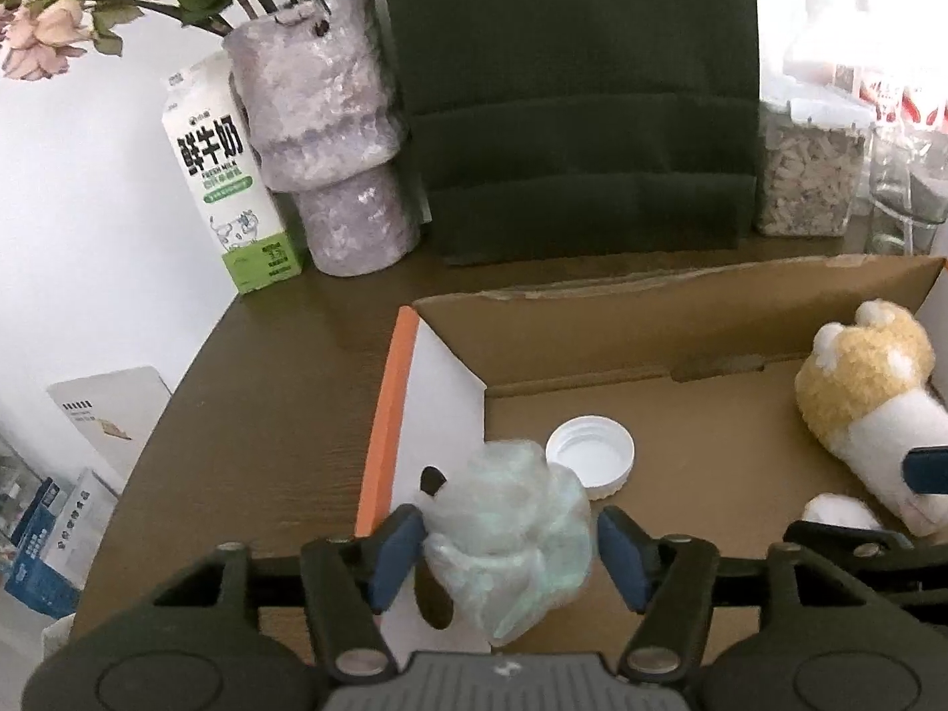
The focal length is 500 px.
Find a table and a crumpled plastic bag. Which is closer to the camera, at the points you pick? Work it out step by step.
Table: at (260, 401), depth ≈ 32.3 cm
Crumpled plastic bag: at (510, 547), depth ≈ 13.6 cm
Comparison: 13.6 < 32.3
Answer: crumpled plastic bag
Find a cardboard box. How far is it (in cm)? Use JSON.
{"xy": [647, 295], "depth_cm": 23.9}
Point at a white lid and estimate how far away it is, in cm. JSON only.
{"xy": [591, 457], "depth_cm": 22.7}
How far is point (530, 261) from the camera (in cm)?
39.2
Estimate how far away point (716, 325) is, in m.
0.253
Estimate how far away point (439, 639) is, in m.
0.156
